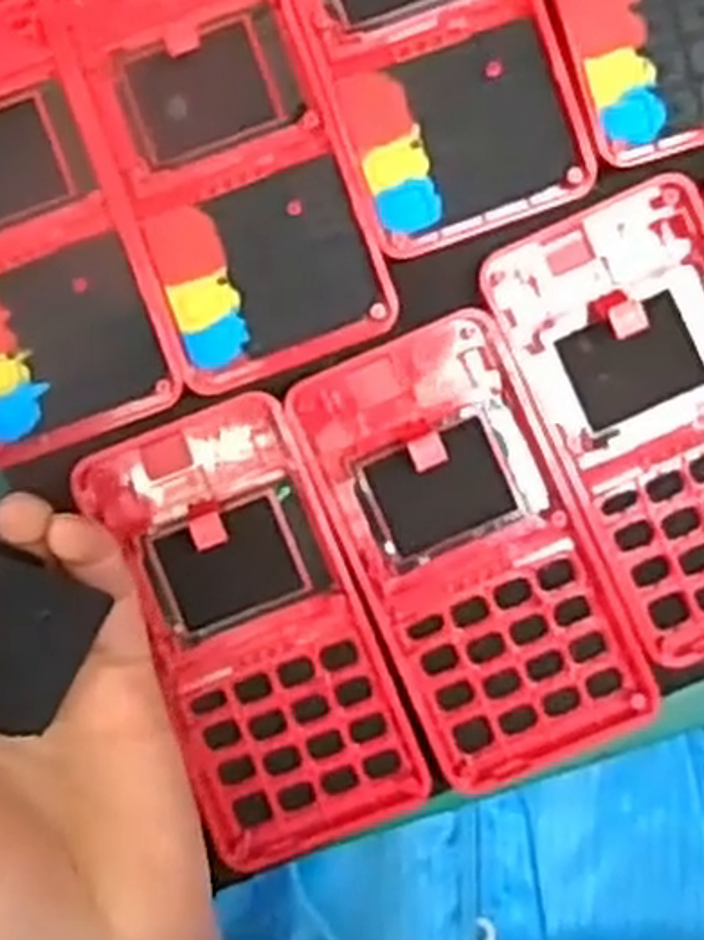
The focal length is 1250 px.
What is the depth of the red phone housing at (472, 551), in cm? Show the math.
Edge pixels: (375, 347), (557, 764)
Actual span ≈ 12.5 cm
Span in pixels = √((557 − 375)² + (764 − 347)²) = 455 px
Depth = focal length × actual span / span in pixels = 1250 × 12.5 / 455 = 34.3 cm
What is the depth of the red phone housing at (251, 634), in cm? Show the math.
Edge pixels: (168, 423), (334, 840)
Actual span ≈ 12.6 cm
Span in pixels = √((334 − 168)² + (840 − 423)²) = 449 px
Depth = focal length × actual span / span in pixels = 1250 × 12.6 / 449 = 35.1 cm
